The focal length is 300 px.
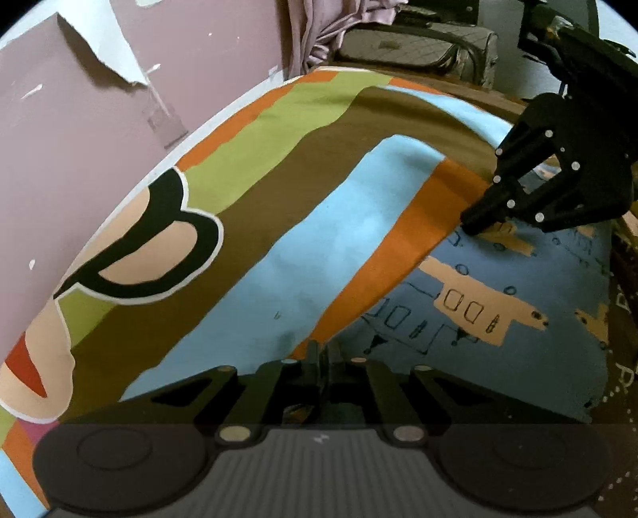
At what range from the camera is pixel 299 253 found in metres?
0.211

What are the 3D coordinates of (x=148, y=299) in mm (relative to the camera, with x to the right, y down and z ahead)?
(-126, 18, 188)

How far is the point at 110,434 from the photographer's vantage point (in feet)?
0.154

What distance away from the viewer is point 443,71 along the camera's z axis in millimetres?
401

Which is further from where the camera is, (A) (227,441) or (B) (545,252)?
(B) (545,252)

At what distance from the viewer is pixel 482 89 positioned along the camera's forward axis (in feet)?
1.224

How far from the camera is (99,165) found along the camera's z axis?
23.5 cm

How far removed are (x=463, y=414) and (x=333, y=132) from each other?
0.295 meters

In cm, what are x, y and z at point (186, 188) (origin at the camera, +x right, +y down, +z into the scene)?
(-13.1, -8.3, 25.7)

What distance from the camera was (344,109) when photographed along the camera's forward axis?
0.311 metres

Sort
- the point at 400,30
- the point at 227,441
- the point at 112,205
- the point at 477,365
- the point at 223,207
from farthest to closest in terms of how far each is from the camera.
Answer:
the point at 400,30, the point at 112,205, the point at 223,207, the point at 477,365, the point at 227,441

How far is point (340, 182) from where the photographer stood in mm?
251

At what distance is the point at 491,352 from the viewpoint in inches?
6.12

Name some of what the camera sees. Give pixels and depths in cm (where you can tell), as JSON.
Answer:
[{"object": "pants", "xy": [498, 311], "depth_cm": 17.2}, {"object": "dark patterned cloth", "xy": [622, 358]}, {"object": "striped bedsheet", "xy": [302, 247], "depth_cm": 21.4}]

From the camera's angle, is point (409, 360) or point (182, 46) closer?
point (409, 360)

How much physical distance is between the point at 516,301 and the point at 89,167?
40.4cm

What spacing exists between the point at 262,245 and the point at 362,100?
0.226 m

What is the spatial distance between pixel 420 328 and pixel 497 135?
0.281 meters
